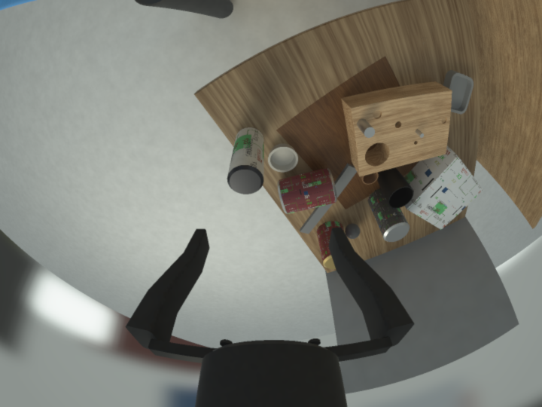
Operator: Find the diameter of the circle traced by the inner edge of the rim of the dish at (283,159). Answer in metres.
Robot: 0.05
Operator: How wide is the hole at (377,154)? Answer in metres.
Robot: 0.05
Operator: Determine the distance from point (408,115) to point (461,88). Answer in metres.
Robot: 0.18
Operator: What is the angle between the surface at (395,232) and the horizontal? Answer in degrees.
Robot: 1
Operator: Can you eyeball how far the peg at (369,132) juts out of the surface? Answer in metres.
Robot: 0.03
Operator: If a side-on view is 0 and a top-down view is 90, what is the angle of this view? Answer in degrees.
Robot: 46
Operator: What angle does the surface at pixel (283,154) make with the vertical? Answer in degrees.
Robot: 90
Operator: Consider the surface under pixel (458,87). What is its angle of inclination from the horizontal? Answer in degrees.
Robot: 0
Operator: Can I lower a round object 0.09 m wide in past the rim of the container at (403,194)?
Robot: no
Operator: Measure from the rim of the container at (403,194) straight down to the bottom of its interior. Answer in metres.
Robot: 0.07
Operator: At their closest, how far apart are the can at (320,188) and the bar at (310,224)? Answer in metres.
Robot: 0.01
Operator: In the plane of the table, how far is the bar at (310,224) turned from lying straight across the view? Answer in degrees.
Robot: 68
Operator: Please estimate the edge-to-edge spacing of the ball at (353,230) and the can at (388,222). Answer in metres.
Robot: 0.06
